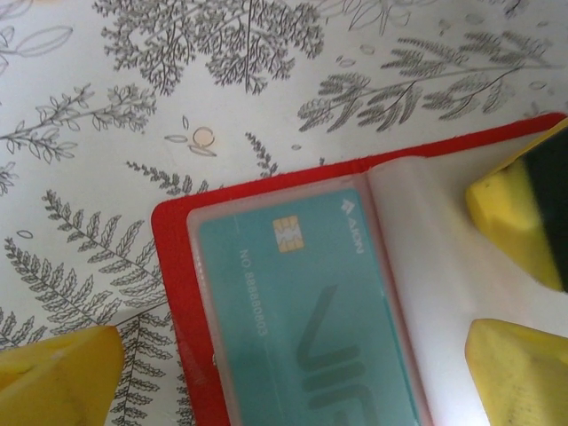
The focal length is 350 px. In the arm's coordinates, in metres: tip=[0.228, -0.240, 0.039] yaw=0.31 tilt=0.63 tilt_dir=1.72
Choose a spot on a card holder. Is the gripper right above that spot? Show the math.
Card holder: pixel (173, 267)
Where the gripper would land: (287, 331)
Error right in the picture ≈ -0.036 m
Error up in the picture ≈ 0.021 m
Picture right, in the arm's axes = (cos(yaw), sin(yaw)) = (cos(0.31), sin(0.31)) = (0.952, 0.305)
Picture up, in the arm's axes = (-sin(yaw), cos(yaw)) = (-0.305, 0.952)
Move = error right × picture right + error up × picture up = -0.036 × (0.952, 0.305) + 0.021 × (-0.305, 0.952) = (-0.041, 0.009) m
Goal = tip + move = (0.228, -0.240) + (-0.041, 0.009) = (0.187, -0.231) m
Distance to move = √((-0.041)² + 0.009²) = 0.042 m
Lined up (within 0.02 m)? 0.042 ≥ 0.02, so no
